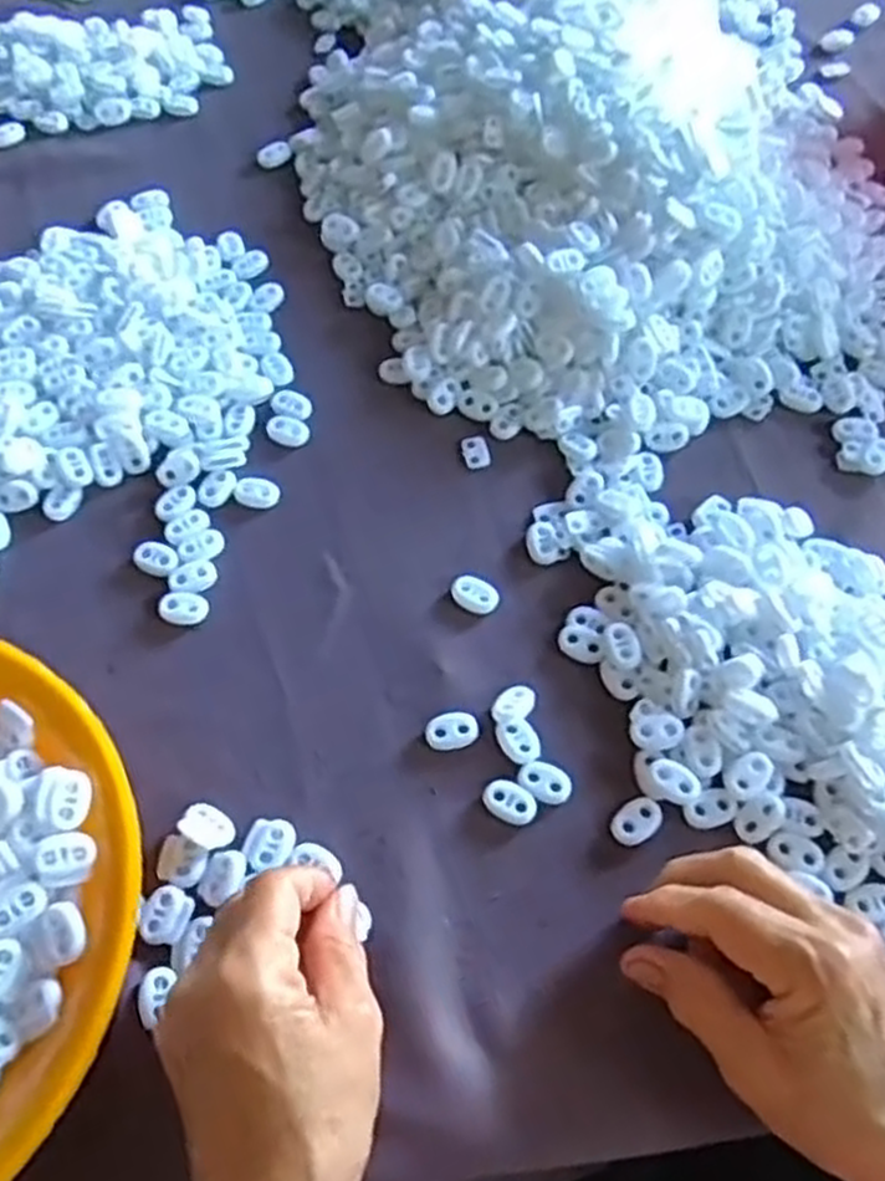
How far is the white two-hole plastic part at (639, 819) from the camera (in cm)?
39.0
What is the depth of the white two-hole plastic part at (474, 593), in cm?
44.5
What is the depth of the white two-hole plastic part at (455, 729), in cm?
41.1
